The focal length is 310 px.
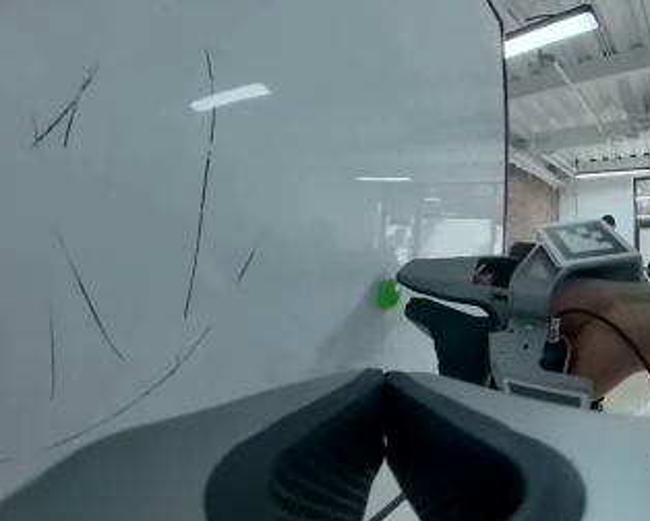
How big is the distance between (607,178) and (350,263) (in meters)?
5.659

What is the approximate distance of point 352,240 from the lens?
0.278 m

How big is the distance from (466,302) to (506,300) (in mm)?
32

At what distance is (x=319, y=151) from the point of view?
240 mm

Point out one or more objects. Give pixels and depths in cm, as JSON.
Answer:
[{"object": "magnet", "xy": [386, 292], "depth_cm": 31.1}]

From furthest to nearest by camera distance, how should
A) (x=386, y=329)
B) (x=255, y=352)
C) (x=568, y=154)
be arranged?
(x=568, y=154) > (x=386, y=329) > (x=255, y=352)

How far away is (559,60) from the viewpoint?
1974 millimetres

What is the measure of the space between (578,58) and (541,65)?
2.500ft

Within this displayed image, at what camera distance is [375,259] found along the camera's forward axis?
0.305m

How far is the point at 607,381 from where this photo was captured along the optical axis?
15.4 cm

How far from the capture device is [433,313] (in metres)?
0.262

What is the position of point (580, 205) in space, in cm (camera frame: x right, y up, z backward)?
(414.2, 79.8, -400.3)

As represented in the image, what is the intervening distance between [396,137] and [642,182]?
577.6 centimetres

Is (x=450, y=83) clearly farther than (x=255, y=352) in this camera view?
Yes

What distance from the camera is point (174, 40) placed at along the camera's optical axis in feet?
0.499

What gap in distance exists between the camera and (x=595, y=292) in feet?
0.521

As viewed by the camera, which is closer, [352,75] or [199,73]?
[199,73]

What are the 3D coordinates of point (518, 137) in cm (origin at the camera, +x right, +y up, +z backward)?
(278.6, 176.2, -374.4)
